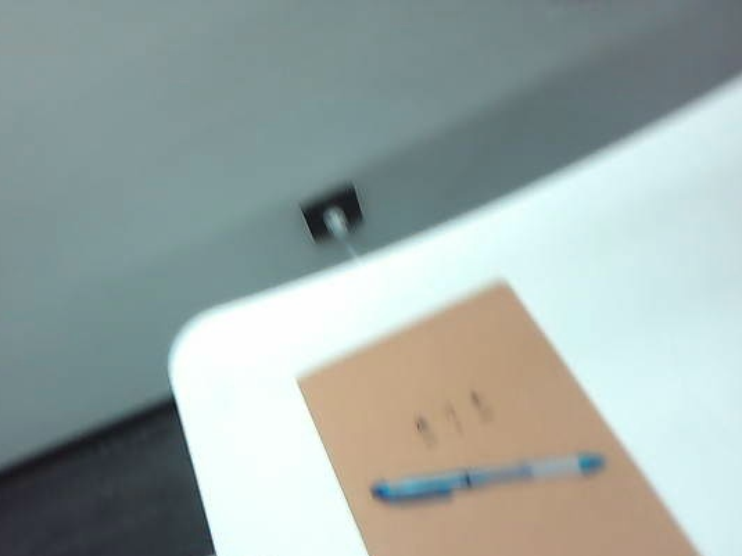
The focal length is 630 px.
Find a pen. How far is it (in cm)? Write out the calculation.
Position in the image: (426, 485)
Endpoints: (373, 494), (604, 460)
Size in pixels = sqrt((604 - 373)^2 + (494 - 460)^2) = 233 px
Real size: about 15.2 cm
Depth = focal length * real size / size in pixels = 630 * 15.2 / 233 = 41.1 cm
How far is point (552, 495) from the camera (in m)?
0.408
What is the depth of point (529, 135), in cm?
97.7
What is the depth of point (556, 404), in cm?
43.7
